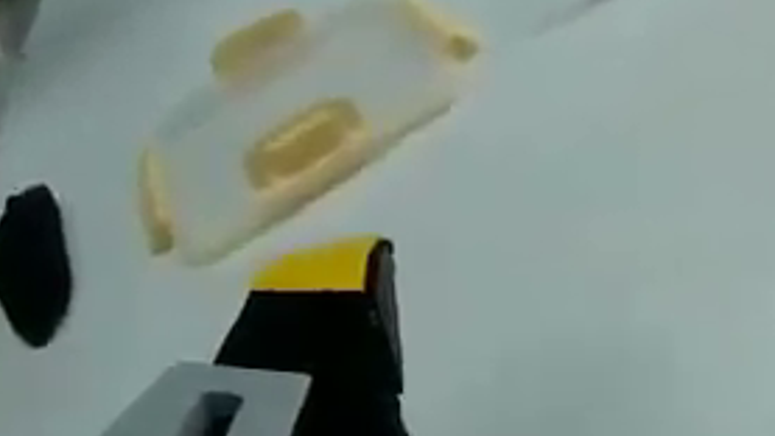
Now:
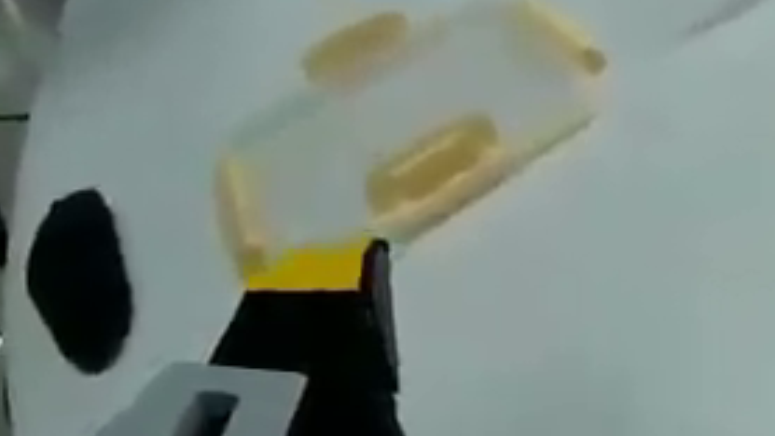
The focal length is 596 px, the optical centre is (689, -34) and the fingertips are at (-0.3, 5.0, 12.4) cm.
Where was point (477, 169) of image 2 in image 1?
[340, 152]
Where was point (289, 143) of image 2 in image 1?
[198, 134]
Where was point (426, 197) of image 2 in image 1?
[295, 175]
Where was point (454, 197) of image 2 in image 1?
[321, 177]
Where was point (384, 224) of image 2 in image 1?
[267, 201]
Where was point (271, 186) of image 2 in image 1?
[176, 170]
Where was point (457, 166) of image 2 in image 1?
[322, 149]
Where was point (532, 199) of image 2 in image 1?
[394, 178]
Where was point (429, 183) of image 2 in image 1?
[297, 163]
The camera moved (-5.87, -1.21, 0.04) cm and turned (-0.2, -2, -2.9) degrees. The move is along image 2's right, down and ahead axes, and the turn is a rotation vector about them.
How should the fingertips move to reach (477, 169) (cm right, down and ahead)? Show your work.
Same point in image 1: (340, 152)
Lens distortion: too large to triangulate
Depth by eye ~ 21.9 cm
Right of the camera ~ -8.6 cm
Down from the camera ~ 8.1 cm
Offset = (right, down, depth) - fingertips = (-8.6, 8.1, 21.9) - (-0.3, 5.0, 12.4) = (-8.3, 3.1, 9.5) cm
Would closing now pinch that exact spot? no
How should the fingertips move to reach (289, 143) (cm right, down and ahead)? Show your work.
Same point in image 1: (198, 134)
Lens distortion: too large to triangulate
Depth by eye ~ 23.6 cm
Right of the camera ~ -19.8 cm
Down from the camera ~ 8.8 cm
Offset = (right, down, depth) - fingertips = (-19.8, 8.8, 23.6) - (-0.3, 5.0, 12.4) = (-19.5, 3.8, 11.2) cm
Would closing now pinch that exact spot? no
